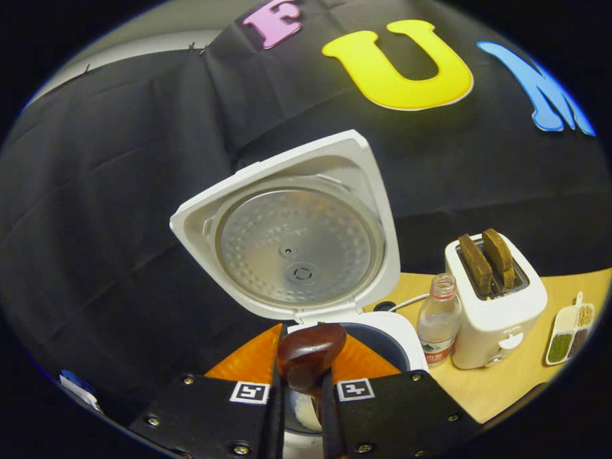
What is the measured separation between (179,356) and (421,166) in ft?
3.935

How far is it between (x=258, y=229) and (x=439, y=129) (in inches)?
17.45

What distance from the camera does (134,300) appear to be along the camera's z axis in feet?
2.067

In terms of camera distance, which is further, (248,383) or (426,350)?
(426,350)

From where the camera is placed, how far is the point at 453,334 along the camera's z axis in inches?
7.73

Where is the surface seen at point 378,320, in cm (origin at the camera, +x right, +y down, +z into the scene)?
(9.6, 13.5, 24.6)

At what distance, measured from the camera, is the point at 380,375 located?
0.235 ft

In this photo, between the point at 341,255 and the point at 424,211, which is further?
the point at 424,211

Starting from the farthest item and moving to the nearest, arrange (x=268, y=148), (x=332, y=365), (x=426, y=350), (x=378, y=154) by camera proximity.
(x=268, y=148) > (x=378, y=154) > (x=426, y=350) > (x=332, y=365)

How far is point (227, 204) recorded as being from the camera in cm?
19.8

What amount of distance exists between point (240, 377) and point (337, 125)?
56.4 centimetres

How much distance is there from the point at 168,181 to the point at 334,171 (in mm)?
825

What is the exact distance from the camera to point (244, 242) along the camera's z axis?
226 millimetres

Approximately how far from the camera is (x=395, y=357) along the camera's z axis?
7.31 inches

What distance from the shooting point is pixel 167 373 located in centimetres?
57.5

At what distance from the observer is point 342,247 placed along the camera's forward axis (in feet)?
0.729

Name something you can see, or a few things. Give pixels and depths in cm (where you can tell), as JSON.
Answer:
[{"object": "toaster", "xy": [494, 310]}, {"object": "divided seasoning dish", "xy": [570, 336]}, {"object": "open rice cooker", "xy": [298, 257], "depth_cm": 23.4}, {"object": "wooden spoon", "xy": [309, 356], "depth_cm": 7.6}, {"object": "bottle", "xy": [438, 321], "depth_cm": 20.3}]

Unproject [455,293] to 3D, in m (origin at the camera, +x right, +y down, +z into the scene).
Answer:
(0.174, 0.082, 0.194)
